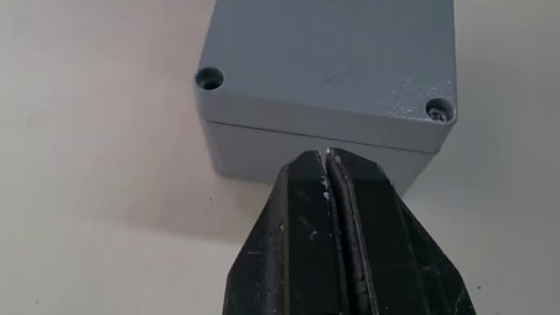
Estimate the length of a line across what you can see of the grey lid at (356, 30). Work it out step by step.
Real span ≈ 6.7 cm
Endpoints: (215, 11), (452, 44)
Span in pixels = sqrt((452 - 215)^2 + (44 - 11)^2) = 239 px
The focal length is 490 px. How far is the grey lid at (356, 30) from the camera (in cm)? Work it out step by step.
Distance = focal length * real span / span in pixels = 490 * 6.7 / 239 = 13.7 cm
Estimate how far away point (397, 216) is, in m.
0.070
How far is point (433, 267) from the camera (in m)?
0.065
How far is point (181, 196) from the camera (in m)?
0.167
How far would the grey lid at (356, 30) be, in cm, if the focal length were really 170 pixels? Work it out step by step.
Distance = focal length * real span / span in pixels = 170 * 6.7 / 239 = 4.8 cm
